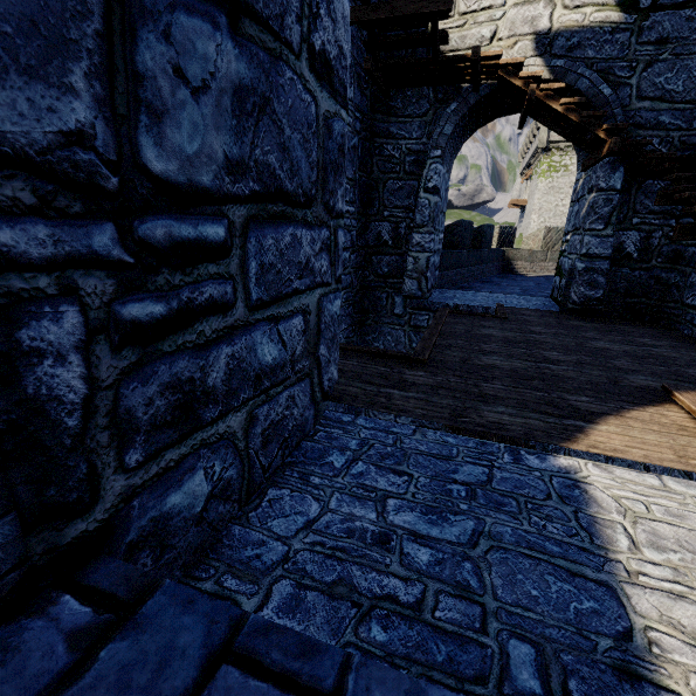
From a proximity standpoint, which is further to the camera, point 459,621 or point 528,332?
point 528,332

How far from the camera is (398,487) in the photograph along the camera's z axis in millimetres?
2125

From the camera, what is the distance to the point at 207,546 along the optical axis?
1.65 metres

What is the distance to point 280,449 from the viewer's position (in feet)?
7.25

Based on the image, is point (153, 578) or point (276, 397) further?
point (276, 397)

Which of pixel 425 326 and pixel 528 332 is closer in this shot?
pixel 528 332

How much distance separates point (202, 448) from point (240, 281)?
0.71 metres

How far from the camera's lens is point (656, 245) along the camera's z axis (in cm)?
692

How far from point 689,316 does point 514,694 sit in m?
7.42

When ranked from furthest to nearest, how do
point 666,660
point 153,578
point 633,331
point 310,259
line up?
point 633,331 > point 310,259 > point 666,660 > point 153,578

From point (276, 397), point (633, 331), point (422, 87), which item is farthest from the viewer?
point (422, 87)

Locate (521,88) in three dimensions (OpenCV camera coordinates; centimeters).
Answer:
(281, -421, 620)

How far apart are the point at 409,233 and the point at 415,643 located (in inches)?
310

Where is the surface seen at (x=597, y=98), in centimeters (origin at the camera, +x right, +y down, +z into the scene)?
(430, -429, 659)

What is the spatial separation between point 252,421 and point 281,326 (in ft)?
1.70

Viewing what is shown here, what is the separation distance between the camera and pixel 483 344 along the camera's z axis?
5076 mm

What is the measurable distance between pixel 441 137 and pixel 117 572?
8415 mm

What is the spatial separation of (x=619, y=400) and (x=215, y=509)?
3.57 m

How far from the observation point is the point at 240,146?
4.89 ft

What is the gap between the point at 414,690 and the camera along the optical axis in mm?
776

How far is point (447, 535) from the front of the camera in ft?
5.88

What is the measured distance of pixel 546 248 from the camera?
17507 mm

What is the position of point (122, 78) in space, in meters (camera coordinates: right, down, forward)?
(-0.59, -0.70, 0.99)
